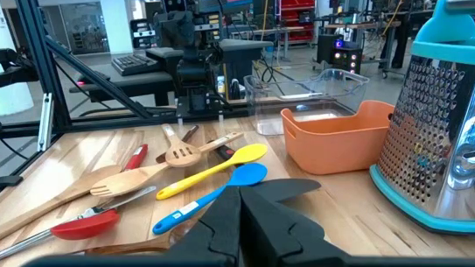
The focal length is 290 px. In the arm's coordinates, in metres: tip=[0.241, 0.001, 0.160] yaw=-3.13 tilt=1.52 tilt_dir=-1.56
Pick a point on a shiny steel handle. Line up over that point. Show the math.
Shiny steel handle: at (30, 242)
Where the gripper would land: below the picture
Error right in the picture ~ -0.251 m
Error up in the picture ~ 0.187 m
Picture right, in the arm's axes = (cos(yaw), sin(yaw)) = (cos(-3.13), sin(-3.13)) = (-1.000, -0.012)
Picture up, in the arm's axes = (-sin(yaw), cos(yaw)) = (0.012, -1.000)
Move = error right * picture right + error up * picture up = -0.251 * (-1.000, -0.012) + 0.187 * (0.012, -1.000) = (0.253, -0.184) m
Goal = tip + move = (0.241, 0.001) + (0.253, -0.184) = (0.494, -0.183) m
Distance to move = sqrt(0.253**2 + (-0.184)**2) = 0.313 m
Lined up already (within 0.02 m)? 0.313 >= 0.02, so no
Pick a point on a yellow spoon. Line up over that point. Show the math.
Yellow spoon: at (251, 152)
Where the gripper would land: below the picture
Error right in the picture ~ 0.048 m
Error up in the picture ~ 0.348 m
Picture right, in the arm's axes = (cos(yaw), sin(yaw)) = (cos(-3.13), sin(-3.13)) = (-1.000, -0.012)
Picture up, in the arm's axes = (-sin(yaw), cos(yaw)) = (0.012, -1.000)
Move = error right * picture right + error up * picture up = 0.048 * (-1.000, -0.012) + 0.348 * (0.012, -1.000) = (-0.044, -0.349) m
Goal = tip + move = (0.241, 0.001) + (-0.044, -0.349) = (0.197, -0.348) m
Distance to move = sqrt((-0.044)**2 + (-0.349)**2) = 0.352 m
Lined up already (within 0.02 m)? 0.352 >= 0.02, so no
